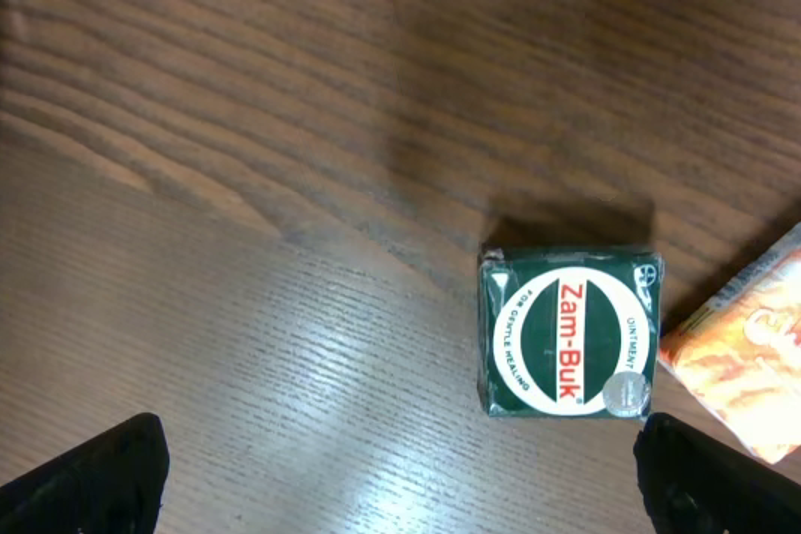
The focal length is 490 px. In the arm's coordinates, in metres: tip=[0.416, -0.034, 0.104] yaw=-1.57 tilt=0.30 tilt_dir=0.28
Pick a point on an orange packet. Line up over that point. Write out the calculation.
Orange packet: pixel (768, 353)
Spot straight below the gripper: (417, 307)
Gap right in the image ≈ 0.123 m
Gap up in the image ≈ -0.005 m
Image right, in the arm's axes = (cos(yaw), sin(yaw)) = (cos(-1.57), sin(-1.57)) = (0.001, -1.000)
Image up, in the arm's axes = (-sin(yaw), cos(yaw)) = (1.000, 0.001)
Move = gap right · image right + gap up · image up = 0.123 · (0.001, -1.000) + (-0.005) · (1.000, 0.001) = (-0.005, -0.123) m
Target = tip + move = (0.416, -0.034) + (-0.005, -0.123) = (0.411, -0.157) m
Distance to move = √((-0.005)² + (-0.123)²) = 0.123 m
Lined up to begin with (within 0.02 m)? 0.123 ≥ 0.02, so no
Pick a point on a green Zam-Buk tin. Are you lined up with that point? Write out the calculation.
Green Zam-Buk tin: pixel (567, 300)
Spot straight below the gripper: (417, 307)
Gap right in the image ≈ 0.055 m
Gap up in the image ≈ 0.010 m
Image right, in the arm's axes = (cos(yaw), sin(yaw)) = (cos(-1.57), sin(-1.57)) = (0.001, -1.000)
Image up, in the arm's axes = (-sin(yaw), cos(yaw)) = (1.000, 0.001)
Move = gap right · image right + gap up · image up = 0.055 · (0.001, -1.000) + 0.010 · (1.000, 0.001) = (0.010, -0.055) m
Target = tip + move = (0.416, -0.034) + (0.010, -0.055) = (0.426, -0.089) m
Distance to move = √(0.010² + (-0.055)²) = 0.056 m
Lined up (within 0.02 m)? 0.056 ≥ 0.02, so no
